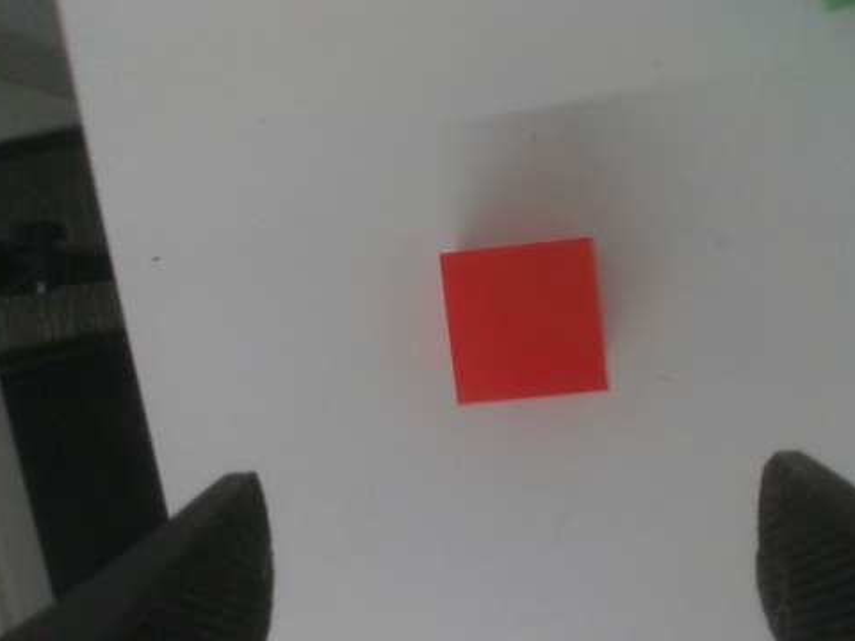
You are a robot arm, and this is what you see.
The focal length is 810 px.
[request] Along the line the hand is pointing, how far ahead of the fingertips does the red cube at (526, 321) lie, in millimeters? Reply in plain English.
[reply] Measured along the approach axis, the fingertips are short of the red cube at (526, 321) by 136 mm.
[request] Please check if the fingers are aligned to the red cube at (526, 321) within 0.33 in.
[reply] no
